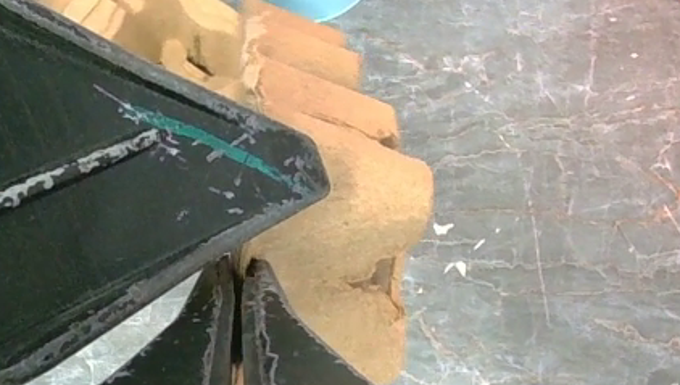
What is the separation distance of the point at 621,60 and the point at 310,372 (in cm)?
40.4

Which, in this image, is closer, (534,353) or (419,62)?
(534,353)

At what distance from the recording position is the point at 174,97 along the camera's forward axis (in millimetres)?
116

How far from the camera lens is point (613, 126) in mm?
428

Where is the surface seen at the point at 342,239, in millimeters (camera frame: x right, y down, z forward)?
(0, 10, 157)

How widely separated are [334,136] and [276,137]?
0.116 feet

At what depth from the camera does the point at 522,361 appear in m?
0.40

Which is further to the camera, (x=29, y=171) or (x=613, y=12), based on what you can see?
(x=613, y=12)

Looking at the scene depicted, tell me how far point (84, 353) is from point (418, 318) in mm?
202

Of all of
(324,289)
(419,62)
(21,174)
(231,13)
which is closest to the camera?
(21,174)

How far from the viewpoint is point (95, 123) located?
0.11m

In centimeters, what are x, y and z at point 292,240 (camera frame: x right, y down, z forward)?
(-1.1, 1.0, 14.9)

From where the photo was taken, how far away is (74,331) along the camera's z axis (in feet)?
0.32

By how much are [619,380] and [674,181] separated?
4.58 inches

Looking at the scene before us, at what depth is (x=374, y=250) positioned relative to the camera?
6.48 inches

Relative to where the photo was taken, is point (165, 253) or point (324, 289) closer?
point (165, 253)

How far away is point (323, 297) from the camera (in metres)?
0.17

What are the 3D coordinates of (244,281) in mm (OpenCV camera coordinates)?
(-18, 16, 128)

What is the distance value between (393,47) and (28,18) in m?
0.37

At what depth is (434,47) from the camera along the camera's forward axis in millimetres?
449

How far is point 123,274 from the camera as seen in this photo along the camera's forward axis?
109 millimetres

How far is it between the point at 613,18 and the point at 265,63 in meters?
0.33

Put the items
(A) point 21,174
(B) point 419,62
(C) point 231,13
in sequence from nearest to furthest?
(A) point 21,174 → (C) point 231,13 → (B) point 419,62
